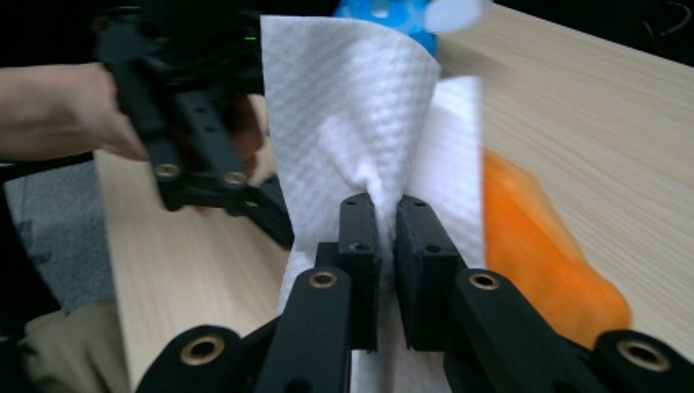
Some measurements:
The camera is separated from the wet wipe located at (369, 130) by 103 mm.
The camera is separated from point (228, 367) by 52 mm.
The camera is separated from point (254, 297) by 233 mm.
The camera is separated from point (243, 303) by 231 mm.
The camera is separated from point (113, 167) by 337 mm.
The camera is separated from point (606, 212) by 262 mm.
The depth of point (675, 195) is 268 mm.
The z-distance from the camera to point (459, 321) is 65 mm.
